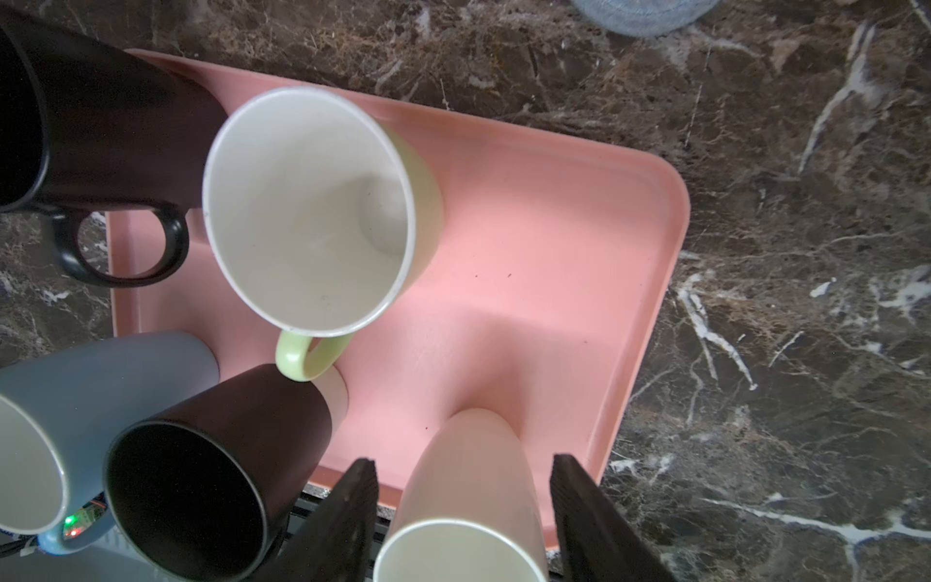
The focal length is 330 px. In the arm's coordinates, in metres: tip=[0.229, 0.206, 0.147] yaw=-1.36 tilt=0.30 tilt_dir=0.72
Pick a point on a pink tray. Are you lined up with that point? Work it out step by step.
Pink tray: at (519, 330)
Going straight down, the gripper lands at: (491, 325)
Error right in the image ≈ 0.019 m
Error up in the image ≈ -0.002 m
Image right, in the arm's axes = (cos(yaw), sin(yaw)) = (cos(-1.36), sin(-1.36)) = (0.209, -0.978)
Image up, in the arm's axes = (-sin(yaw), cos(yaw)) = (0.978, 0.209)
Move = error right × image right + error up × image up = 0.019 × (0.209, -0.978) + (-0.002) × (0.978, 0.209) = (0.002, -0.019) m
New position = tip + move = (0.229, 0.206) + (0.002, -0.019) = (0.231, 0.187) m
Length of the move = √(0.002² + (-0.019)²) = 0.019 m
Lined up (within 0.02 m)? 0.019 < 0.02, so yes
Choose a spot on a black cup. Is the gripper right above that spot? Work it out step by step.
Black cup: at (208, 469)
Going straight down, the gripper lands at: (491, 325)
Error right in the image ≈ -0.174 m
Error up in the image ≈ -0.077 m
Image right, in the arm's axes = (cos(yaw), sin(yaw)) = (cos(-1.36), sin(-1.36)) = (0.209, -0.978)
Image up, in the arm's axes = (-sin(yaw), cos(yaw)) = (0.978, 0.209)
Move = error right × image right + error up × image up = -0.174 × (0.209, -0.978) + (-0.077) × (0.978, 0.209) = (-0.112, 0.154) m
New position = tip + move = (0.229, 0.206) + (-0.112, 0.154) = (0.117, 0.360) m
Length of the move = √((-0.112)² + 0.154²) = 0.190 m
Lined up (within 0.02 m)? 0.190 ≥ 0.02, so no
